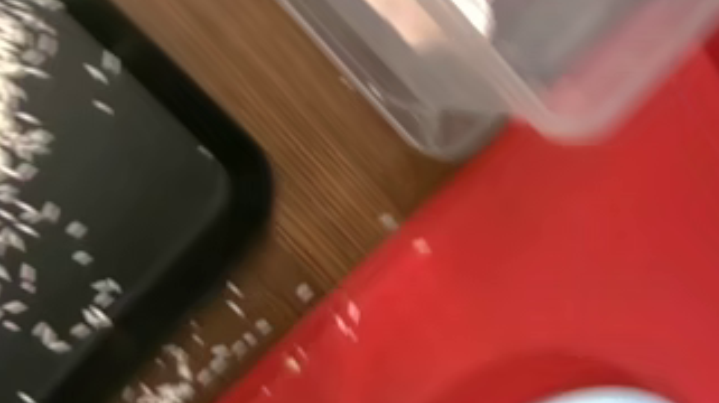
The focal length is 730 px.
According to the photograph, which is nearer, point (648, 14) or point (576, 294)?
point (648, 14)

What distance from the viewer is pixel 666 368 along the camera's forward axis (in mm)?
414

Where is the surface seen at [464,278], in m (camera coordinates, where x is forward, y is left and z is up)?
(0.361, -0.048, -0.037)

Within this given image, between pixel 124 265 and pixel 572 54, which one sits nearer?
pixel 124 265

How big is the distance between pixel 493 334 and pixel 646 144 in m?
0.124

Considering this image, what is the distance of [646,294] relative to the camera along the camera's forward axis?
0.403 metres

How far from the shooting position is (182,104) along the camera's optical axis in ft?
0.962

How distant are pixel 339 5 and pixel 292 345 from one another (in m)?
0.152

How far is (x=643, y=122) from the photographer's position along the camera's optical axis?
39.0 cm

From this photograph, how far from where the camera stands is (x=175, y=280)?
0.302m

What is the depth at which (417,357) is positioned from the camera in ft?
1.167

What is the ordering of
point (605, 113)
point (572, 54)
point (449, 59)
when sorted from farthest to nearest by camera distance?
point (572, 54), point (449, 59), point (605, 113)

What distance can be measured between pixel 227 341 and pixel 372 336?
0.226ft

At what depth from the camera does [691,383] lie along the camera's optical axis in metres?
0.421

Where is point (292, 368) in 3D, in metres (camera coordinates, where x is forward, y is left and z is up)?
(0.332, 0.032, -0.076)

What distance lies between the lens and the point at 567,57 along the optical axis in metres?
0.355

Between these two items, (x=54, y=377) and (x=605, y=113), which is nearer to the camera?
(x=605, y=113)

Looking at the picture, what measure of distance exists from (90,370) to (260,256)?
8.8 centimetres

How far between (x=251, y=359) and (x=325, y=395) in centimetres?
4.0

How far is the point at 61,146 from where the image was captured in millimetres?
281

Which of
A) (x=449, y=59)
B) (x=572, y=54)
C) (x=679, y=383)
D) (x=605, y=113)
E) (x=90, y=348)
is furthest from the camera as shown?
(x=679, y=383)

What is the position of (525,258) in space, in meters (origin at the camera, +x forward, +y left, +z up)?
(0.372, -0.078, -0.028)

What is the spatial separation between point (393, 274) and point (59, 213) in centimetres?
15.3
